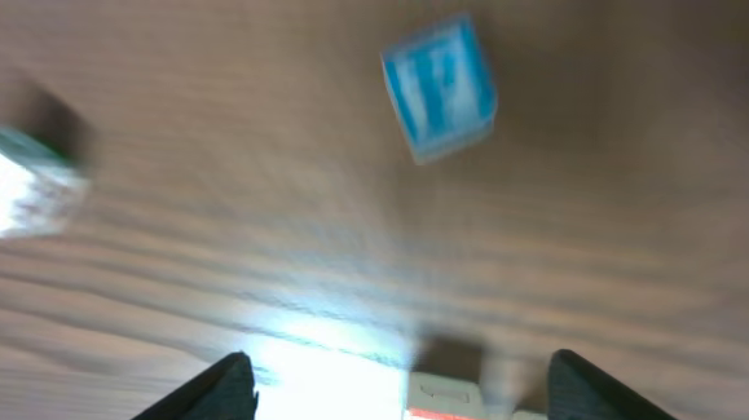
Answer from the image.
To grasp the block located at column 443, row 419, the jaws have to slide right.
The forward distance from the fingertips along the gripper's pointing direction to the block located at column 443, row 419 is 3.8 cm.
